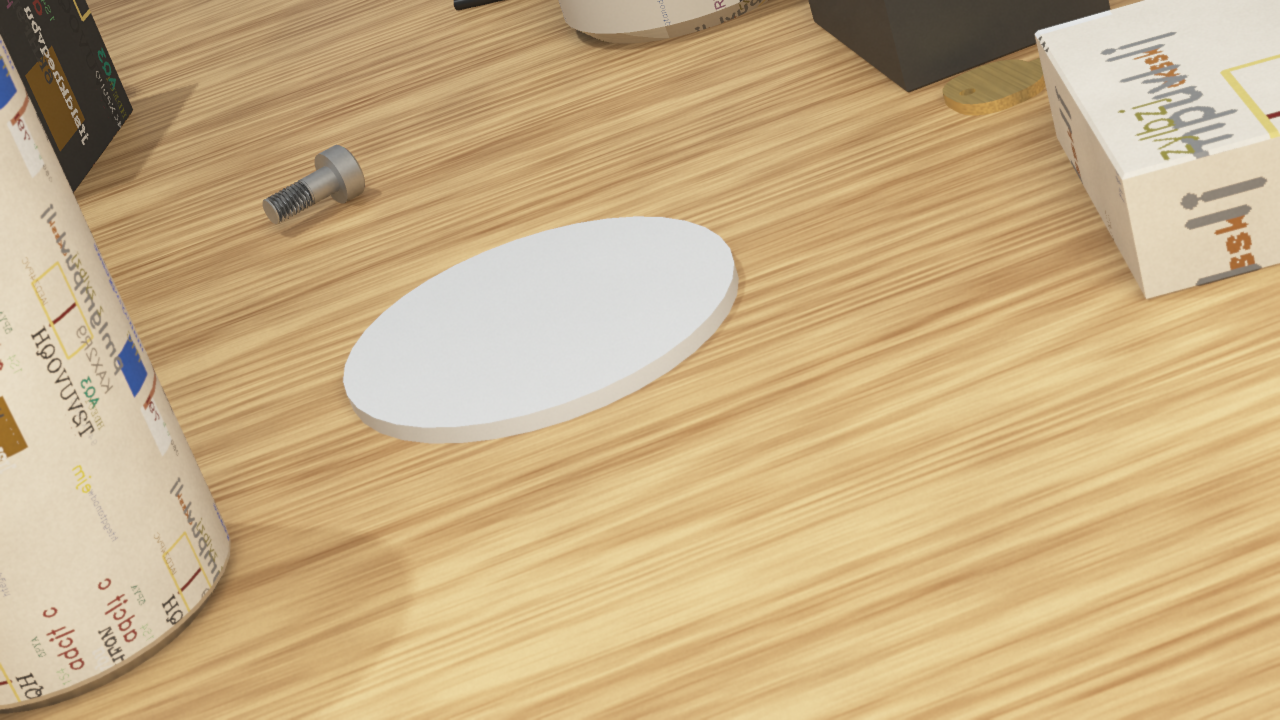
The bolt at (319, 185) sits 563 millimetres from the camera.
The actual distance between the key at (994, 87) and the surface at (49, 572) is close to 255 millimetres.
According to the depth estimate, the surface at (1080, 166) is 442 millimetres from the camera.
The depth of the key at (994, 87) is 501 millimetres.
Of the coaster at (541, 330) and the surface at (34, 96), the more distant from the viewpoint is the surface at (34, 96).
